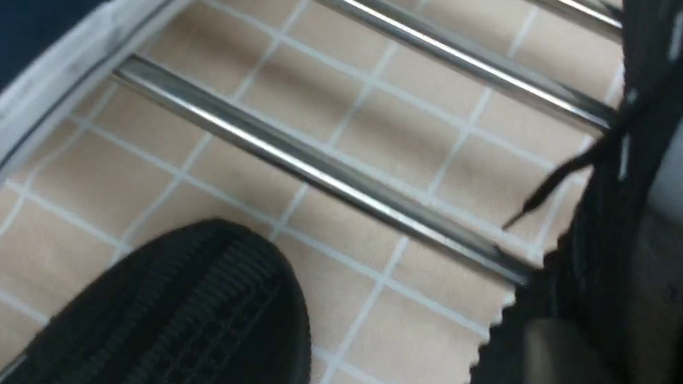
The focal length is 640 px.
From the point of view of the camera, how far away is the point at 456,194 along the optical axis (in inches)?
10.37

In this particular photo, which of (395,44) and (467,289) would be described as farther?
(395,44)

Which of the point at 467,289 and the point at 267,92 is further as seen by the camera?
the point at 267,92

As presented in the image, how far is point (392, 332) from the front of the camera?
0.809ft

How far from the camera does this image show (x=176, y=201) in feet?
0.886

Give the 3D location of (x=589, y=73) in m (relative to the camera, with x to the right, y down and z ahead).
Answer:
(0.109, -0.052, 0.281)

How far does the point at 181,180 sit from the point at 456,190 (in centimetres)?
11.5

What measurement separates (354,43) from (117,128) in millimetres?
110

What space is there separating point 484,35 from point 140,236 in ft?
0.566

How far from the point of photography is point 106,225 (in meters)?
0.268

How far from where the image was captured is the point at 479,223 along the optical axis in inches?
10.20

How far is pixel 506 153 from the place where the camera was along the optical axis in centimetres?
26.9

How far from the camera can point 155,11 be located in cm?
18.1

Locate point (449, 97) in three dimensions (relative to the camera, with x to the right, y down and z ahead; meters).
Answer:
(0.047, -0.041, 0.280)

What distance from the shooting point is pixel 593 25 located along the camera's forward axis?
28.8cm

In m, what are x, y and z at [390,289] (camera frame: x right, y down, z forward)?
(0.019, 0.039, 0.252)

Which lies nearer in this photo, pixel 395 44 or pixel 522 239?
pixel 522 239

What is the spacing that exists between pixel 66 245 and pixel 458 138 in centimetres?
16.8

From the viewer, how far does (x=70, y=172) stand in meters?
0.277

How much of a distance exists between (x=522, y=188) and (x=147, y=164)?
0.158 metres
